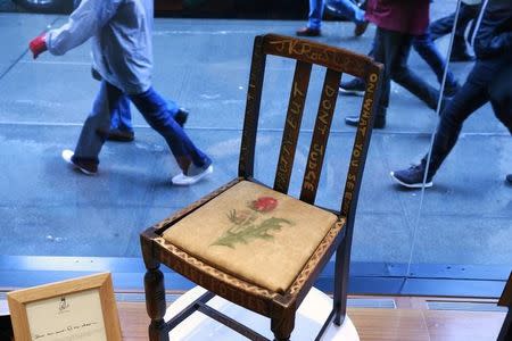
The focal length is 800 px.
Operator: Pixel (203, 15) and pixel (294, 42): which of them is farther from the lens?
A) pixel (294, 42)
B) pixel (203, 15)
Robot: B)
Operator: Give me the depth of the blue jeans seen at (149, 114).
A) 8.35 m
B) 14.42 m
C) 24.88 m
D) 4.84 m
Robot: D)
Operator: What is the distance between the camera and pixel (168, 49)?
A) 4.70 m
B) 8.50 m
Robot: A)
